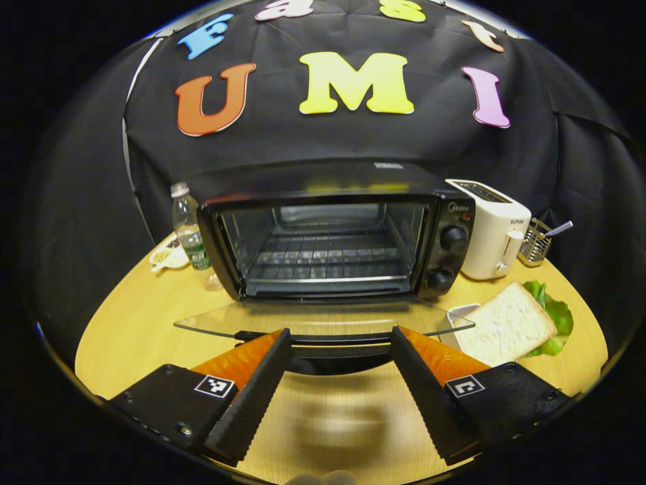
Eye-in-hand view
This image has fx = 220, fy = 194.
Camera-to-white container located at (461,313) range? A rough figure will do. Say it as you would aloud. twenty-two centimetres
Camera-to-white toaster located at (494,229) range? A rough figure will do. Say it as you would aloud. twenty-five centimetres
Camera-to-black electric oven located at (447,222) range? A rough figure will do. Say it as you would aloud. twenty centimetres
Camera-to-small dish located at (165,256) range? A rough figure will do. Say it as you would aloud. forty-three centimetres
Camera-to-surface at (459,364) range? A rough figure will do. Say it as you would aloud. eight centimetres
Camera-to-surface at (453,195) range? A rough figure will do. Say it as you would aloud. nineteen centimetres
